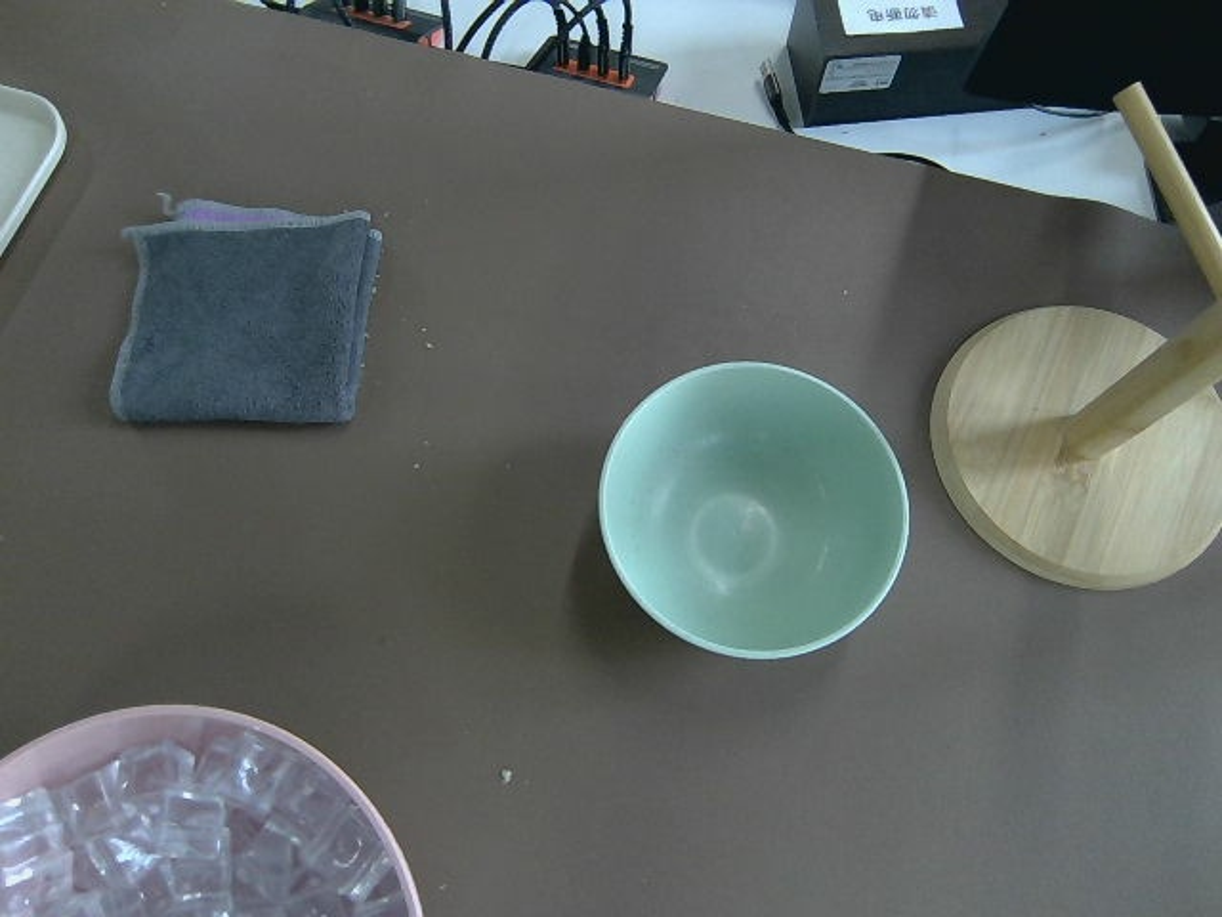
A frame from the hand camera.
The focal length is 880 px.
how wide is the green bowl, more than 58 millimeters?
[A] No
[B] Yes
[B] Yes
